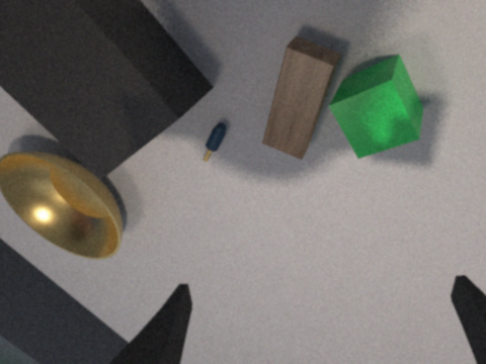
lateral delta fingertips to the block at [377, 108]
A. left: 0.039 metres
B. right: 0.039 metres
B
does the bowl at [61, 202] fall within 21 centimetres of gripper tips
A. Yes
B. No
B
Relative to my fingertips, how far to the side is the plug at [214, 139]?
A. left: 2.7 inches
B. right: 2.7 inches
A
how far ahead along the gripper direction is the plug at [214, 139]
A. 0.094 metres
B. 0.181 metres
B
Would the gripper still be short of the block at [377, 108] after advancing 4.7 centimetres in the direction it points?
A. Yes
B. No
A
